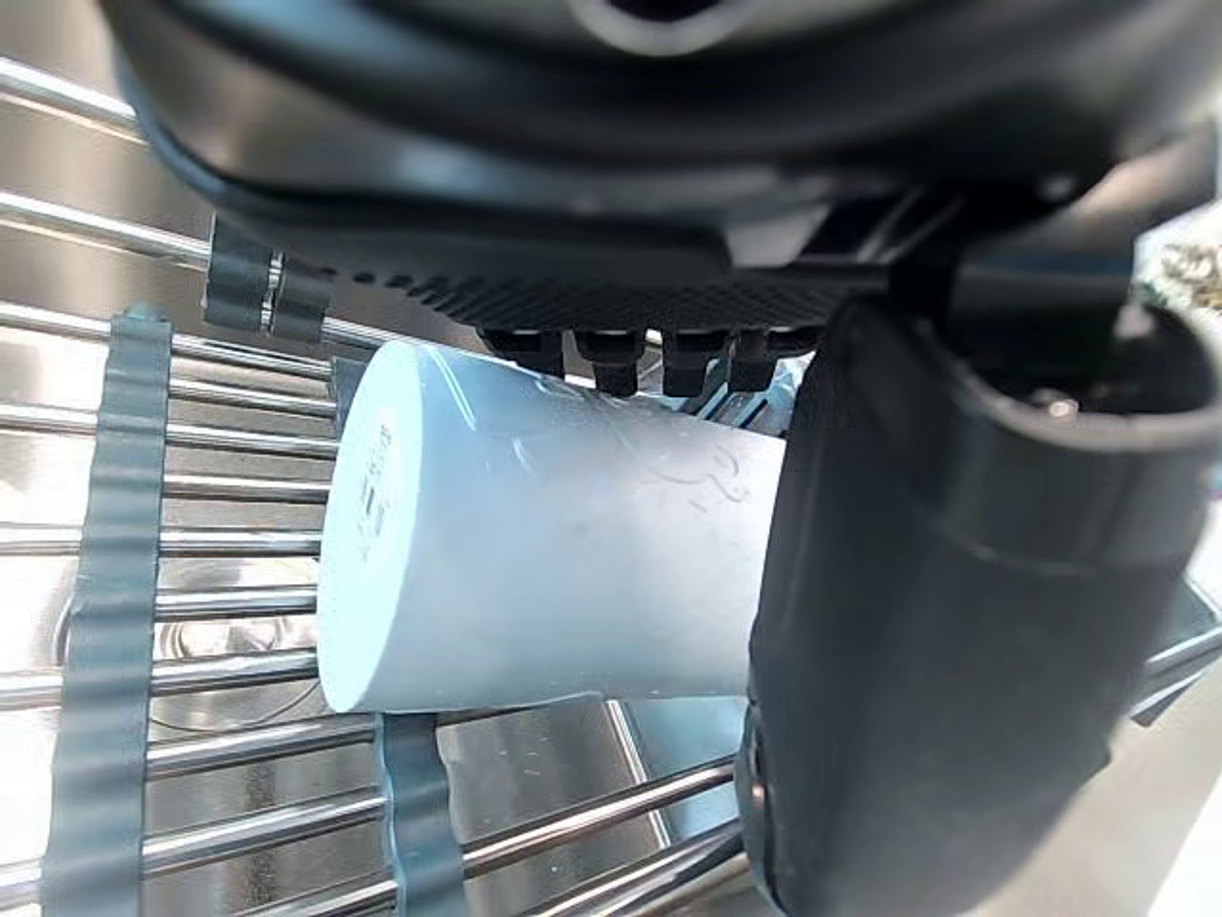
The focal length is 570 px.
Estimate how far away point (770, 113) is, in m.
0.041
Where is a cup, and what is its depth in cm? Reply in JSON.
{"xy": [556, 556], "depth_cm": 8.6}
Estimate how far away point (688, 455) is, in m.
0.103
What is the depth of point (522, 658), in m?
0.086
